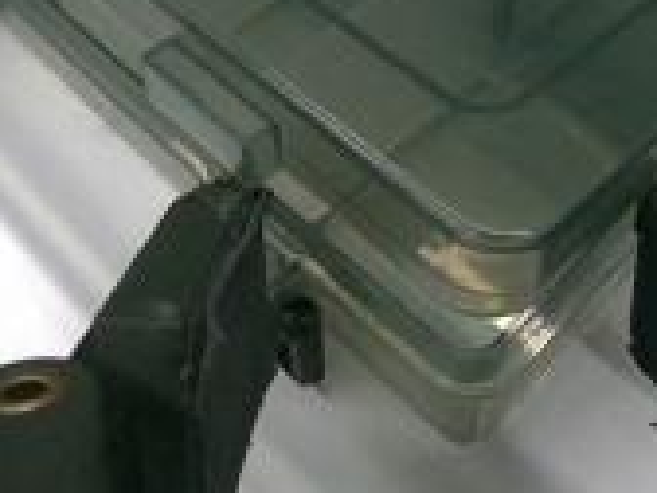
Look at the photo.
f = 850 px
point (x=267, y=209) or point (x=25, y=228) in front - point (x=267, y=209)
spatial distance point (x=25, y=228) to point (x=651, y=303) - 12 cm
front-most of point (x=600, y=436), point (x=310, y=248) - point (x=310, y=248)
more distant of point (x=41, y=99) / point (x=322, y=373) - point (x=41, y=99)
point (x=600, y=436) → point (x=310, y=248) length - 7 cm
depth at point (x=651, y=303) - 9 cm
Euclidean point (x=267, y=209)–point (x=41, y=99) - 11 cm
